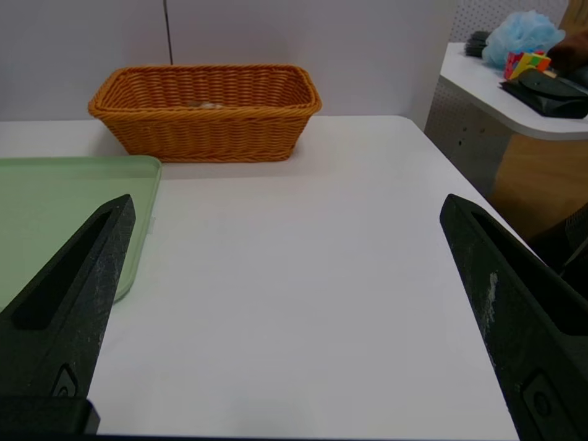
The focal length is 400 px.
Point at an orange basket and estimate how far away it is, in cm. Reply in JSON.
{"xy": [205, 132], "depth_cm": 50.6}
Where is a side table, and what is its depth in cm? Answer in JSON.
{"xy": [564, 128], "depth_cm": 65.2}
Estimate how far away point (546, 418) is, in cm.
7.1
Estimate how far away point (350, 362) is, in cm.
30.1
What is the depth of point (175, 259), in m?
0.391
